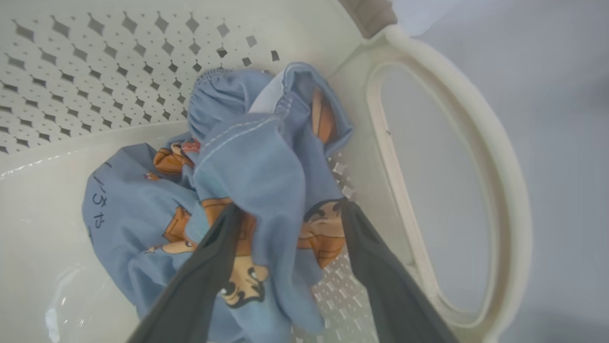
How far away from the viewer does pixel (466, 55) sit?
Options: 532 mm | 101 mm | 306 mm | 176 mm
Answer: 306 mm
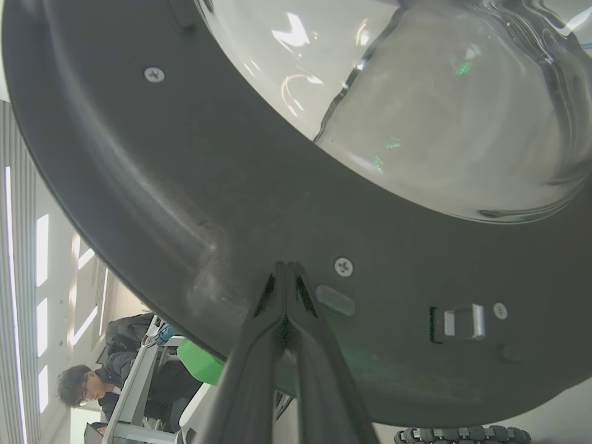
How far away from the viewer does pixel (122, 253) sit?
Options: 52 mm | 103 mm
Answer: 103 mm
